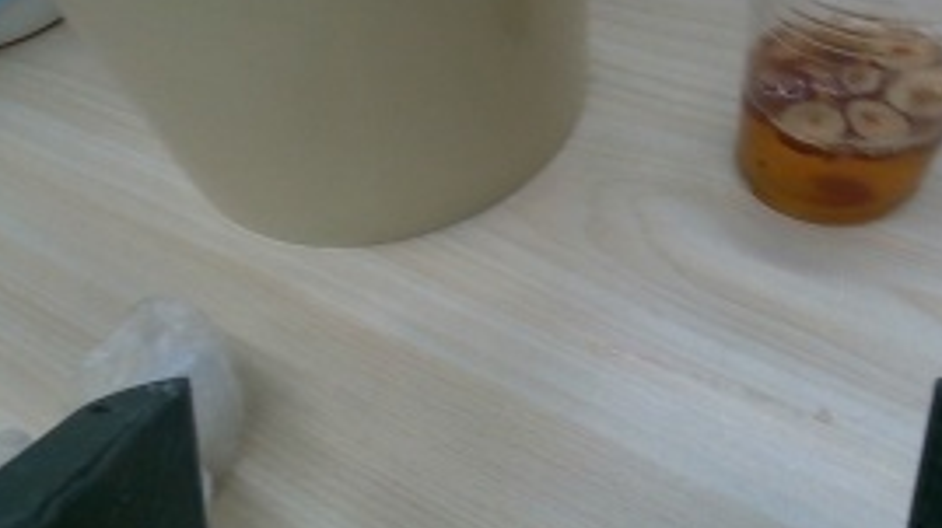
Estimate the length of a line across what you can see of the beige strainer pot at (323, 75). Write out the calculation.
Real span ≈ 12.3 cm
Edges: (127, 90), (586, 90)
Span in pixels = 586 - 127 = 459 px
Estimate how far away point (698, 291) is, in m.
0.19
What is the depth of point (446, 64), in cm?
17.3
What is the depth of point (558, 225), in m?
0.21
